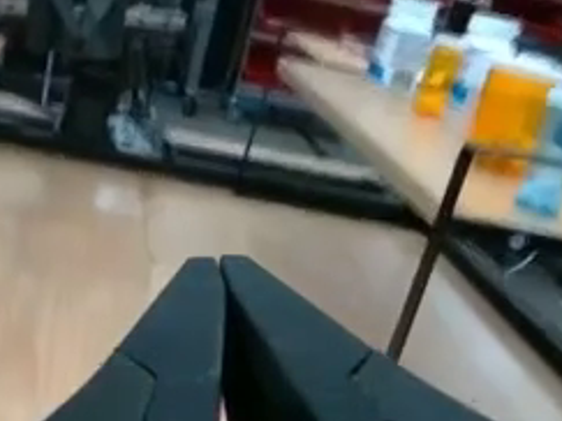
<question>depth of the spot at (x=327, y=301)
Answer in m.</question>
<answer>0.598</answer>
<question>Of the spot at (x=223, y=98) and the spot at (x=324, y=244), which is a longer way from the camera?</question>
<answer>spot at (x=223, y=98)</answer>
<question>From this vantage point, how far off is the spot at (x=239, y=329) (m)?</question>
<answer>0.086</answer>
<question>Which is the more distant of the spot at (x=519, y=207) and the spot at (x=278, y=107)?</question>
<answer>spot at (x=278, y=107)</answer>
<question>How far off is the spot at (x=549, y=95) from whoever took this picture (m)?</question>
<answer>0.413</answer>
<question>Find the real distance, not the image one, between the spot at (x=223, y=98) and the spot at (x=549, y=95). Answer in m.</question>
<answer>4.292</answer>
<question>Calculate the distance from the spot at (x=324, y=244) to the spot at (x=327, y=301). Answer in m.</question>
<answer>0.124</answer>
<question>Based on this photo, what's the distance between the spot at (x=519, y=207) and the spot at (x=239, y=329) (m)?</question>
<answer>0.348</answer>
